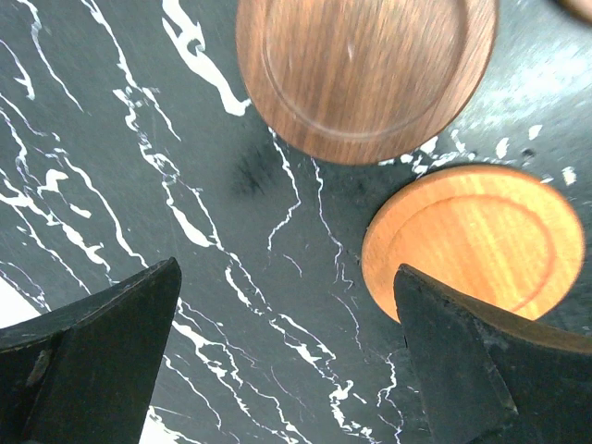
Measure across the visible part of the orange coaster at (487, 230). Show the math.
Physical span ~ 8.7 cm
Edges: (363, 243), (583, 242)
Span in pixels = sqrt((583 - 363)**2 + (243 - 242)**2) = 220 px
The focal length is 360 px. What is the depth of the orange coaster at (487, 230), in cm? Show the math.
Distance from the camera = focal length * physical span / span in pixels = 360 * 8.7 / 220 = 14.2 cm
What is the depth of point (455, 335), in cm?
9.2
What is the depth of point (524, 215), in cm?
14.5
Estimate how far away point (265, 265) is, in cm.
19.0
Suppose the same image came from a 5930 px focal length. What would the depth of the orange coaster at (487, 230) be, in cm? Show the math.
Distance from the camera = focal length * physical span / span in pixels = 5930 * 8.7 / 220 = 234.5 cm
